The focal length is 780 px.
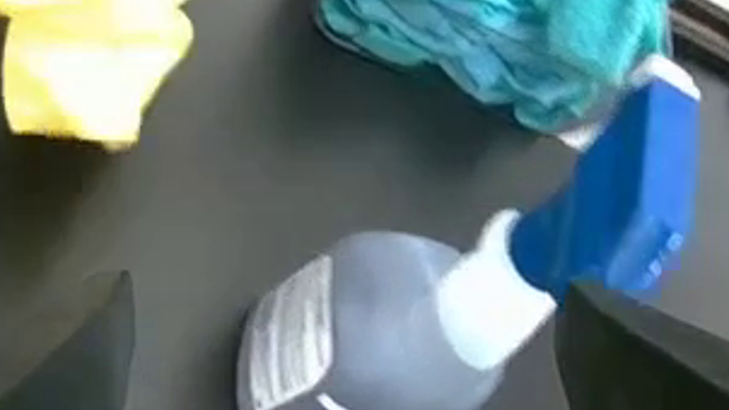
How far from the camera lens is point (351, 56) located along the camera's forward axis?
1.929ft

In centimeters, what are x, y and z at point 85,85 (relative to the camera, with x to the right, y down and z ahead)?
(-12.7, -5.4, 34.4)

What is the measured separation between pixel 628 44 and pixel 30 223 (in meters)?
0.400

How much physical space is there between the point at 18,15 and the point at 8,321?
0.542 ft

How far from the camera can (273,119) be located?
0.530 meters

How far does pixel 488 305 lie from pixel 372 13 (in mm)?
312

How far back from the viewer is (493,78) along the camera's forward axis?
1.936 ft

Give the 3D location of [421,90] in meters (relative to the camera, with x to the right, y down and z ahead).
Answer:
(0.042, -0.089, 0.609)

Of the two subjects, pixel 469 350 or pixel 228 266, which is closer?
pixel 469 350

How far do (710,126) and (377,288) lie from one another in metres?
0.531

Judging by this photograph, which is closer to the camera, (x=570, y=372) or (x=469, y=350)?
(x=570, y=372)

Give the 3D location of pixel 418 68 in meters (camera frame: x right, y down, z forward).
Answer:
(0.040, -0.105, 0.606)

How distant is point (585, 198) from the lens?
26.4 cm

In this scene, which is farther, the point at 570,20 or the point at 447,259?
the point at 570,20

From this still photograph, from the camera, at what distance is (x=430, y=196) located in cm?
56.9

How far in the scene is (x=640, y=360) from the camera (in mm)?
90

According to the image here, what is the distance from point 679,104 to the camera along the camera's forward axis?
10.56 inches

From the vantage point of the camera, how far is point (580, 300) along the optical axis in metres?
0.104

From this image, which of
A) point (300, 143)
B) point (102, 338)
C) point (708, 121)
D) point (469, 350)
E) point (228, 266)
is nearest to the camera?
point (102, 338)

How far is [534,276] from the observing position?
10.95 inches

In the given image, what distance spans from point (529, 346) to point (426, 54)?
8.60 inches

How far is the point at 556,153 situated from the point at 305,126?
223 mm

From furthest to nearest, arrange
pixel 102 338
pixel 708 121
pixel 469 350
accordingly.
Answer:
pixel 708 121
pixel 469 350
pixel 102 338
